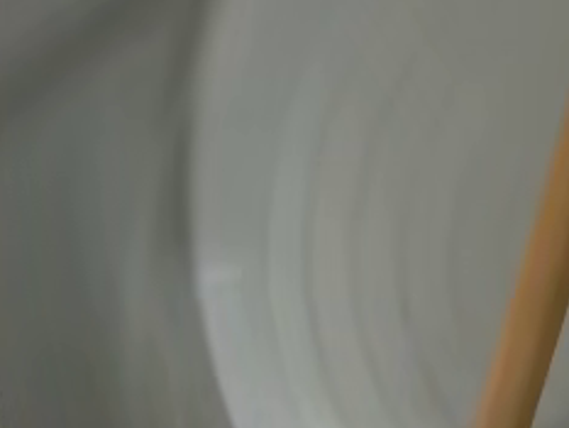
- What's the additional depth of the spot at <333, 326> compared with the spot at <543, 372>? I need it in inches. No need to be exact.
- About 1 inch.
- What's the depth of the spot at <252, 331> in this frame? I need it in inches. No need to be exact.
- About 5 inches.
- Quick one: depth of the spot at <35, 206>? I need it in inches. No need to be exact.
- About 5 inches.
